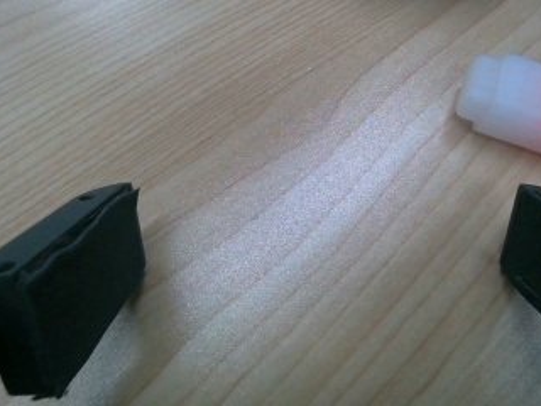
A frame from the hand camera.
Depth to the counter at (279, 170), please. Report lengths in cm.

10.7 centimetres.

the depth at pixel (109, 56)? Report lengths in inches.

5.0 inches.

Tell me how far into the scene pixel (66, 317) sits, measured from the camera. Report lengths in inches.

2.5 inches.

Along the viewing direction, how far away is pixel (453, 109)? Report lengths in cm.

11.1 centimetres.

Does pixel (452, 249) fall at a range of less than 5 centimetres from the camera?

Nope.

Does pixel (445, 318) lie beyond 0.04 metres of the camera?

Yep.

